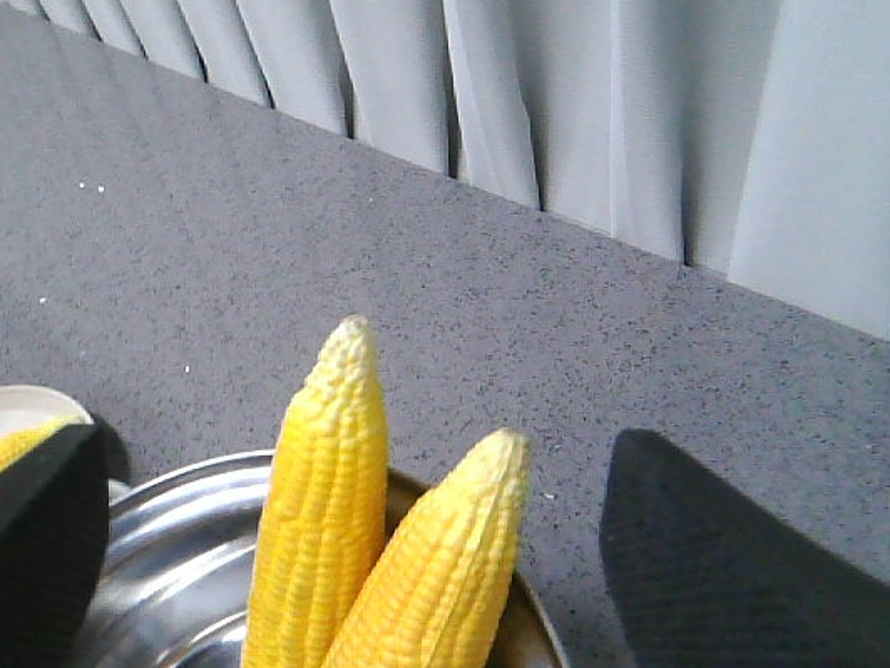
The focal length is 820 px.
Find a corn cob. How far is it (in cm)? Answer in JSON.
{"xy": [323, 513], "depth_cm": 28.0}
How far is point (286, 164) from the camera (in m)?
0.762
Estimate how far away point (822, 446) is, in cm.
44.4
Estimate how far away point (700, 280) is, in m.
0.548
